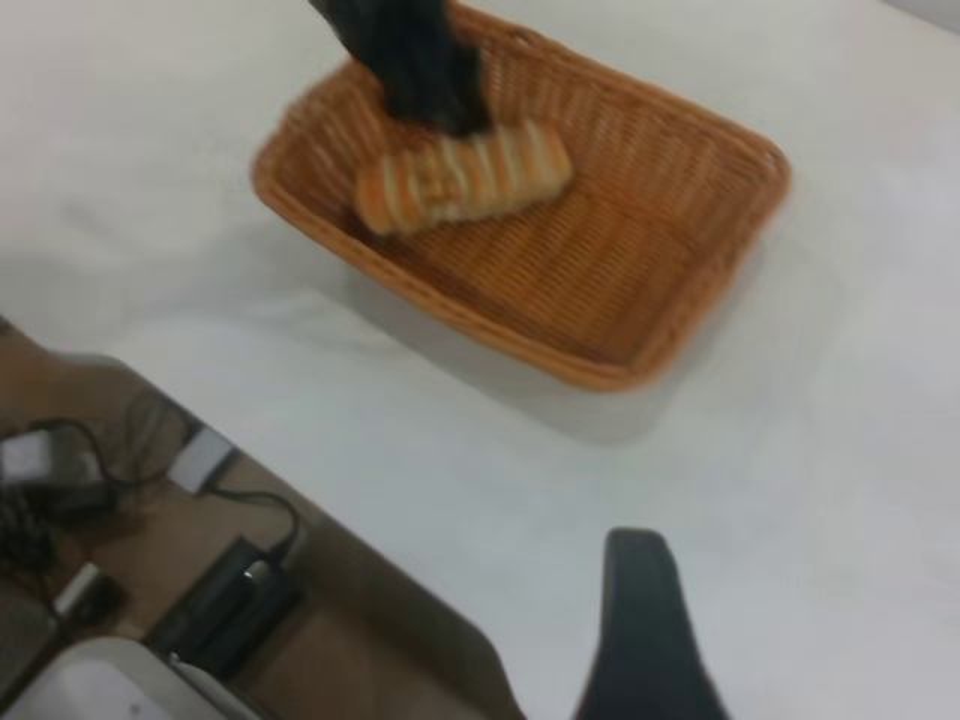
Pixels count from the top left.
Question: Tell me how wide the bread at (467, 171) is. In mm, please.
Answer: The bread at (467, 171): about 55 mm.

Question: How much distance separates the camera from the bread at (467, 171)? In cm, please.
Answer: Maybe 59.4 cm.

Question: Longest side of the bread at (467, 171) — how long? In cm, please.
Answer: Looks like 14.8 cm.

